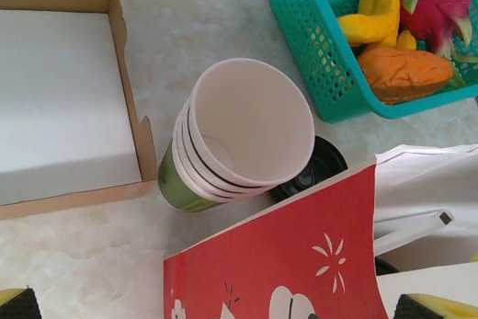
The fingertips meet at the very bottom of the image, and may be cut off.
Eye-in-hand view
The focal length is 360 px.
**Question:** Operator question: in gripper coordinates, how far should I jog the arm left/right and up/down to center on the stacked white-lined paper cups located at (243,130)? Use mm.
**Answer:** 22 to the right and 26 down

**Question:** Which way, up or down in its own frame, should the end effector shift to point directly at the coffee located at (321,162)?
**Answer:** down

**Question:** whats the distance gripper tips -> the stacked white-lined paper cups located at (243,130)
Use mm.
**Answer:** 226

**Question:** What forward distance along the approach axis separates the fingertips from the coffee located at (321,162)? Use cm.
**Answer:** 30.7

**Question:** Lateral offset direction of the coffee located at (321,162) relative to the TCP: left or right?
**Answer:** right

